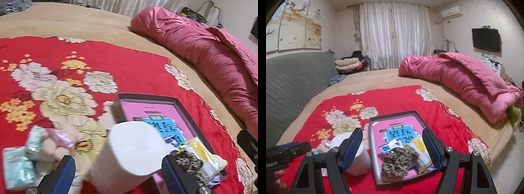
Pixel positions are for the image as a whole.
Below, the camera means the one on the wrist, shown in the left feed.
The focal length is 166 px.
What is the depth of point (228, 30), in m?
2.222
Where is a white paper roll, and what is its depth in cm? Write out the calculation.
Position in the image: (129, 158)
Endpoints: (102, 147), (152, 174)
Span in pixels = √((152 − 102)² + (174 − 147)²) = 57 px
True span ≈ 7.8 cm
Depth = focal length × true span / span in pixels = 166 × 7.8 / 57 = 22.7 cm
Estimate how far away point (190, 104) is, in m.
0.603
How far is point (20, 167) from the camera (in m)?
0.228
